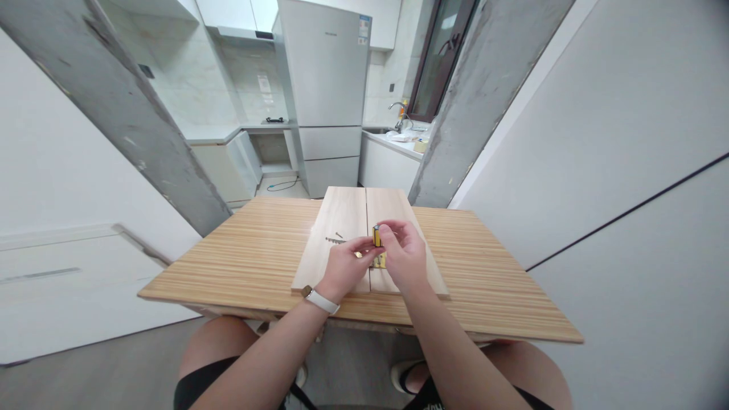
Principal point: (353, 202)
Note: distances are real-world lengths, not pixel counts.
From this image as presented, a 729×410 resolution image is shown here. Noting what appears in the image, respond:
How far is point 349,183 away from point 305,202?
1.243 meters

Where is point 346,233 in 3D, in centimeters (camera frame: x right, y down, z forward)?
(-2.0, 12.1, 53.1)

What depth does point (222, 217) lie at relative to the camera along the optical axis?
68.3 centimetres

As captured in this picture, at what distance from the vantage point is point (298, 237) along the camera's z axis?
51.3cm

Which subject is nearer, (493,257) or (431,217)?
(493,257)

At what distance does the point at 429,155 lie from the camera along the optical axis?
2.706 feet

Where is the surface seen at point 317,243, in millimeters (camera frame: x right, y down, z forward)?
(-96, 149, 488)

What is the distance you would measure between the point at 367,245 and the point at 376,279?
11.9 cm

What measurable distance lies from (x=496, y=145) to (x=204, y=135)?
2324 mm

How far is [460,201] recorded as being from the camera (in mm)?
806

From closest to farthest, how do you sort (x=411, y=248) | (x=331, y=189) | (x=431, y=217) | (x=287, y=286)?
(x=411, y=248) → (x=287, y=286) → (x=431, y=217) → (x=331, y=189)

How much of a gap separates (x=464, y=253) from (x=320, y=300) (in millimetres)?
427

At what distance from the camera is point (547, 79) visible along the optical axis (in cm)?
46.6

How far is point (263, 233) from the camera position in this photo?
0.522m

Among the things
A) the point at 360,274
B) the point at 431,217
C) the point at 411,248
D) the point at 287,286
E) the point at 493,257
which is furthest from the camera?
the point at 431,217

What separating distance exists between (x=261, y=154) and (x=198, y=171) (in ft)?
6.984

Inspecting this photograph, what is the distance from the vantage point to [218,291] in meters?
0.388

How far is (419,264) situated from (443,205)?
2.160ft

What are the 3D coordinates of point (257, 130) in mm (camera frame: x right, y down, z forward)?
(-1074, -1068, 2000)

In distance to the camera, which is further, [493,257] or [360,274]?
[493,257]

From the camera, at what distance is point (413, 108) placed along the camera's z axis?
6.259ft

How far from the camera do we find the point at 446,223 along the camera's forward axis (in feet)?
2.089

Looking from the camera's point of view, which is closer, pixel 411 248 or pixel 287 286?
pixel 411 248
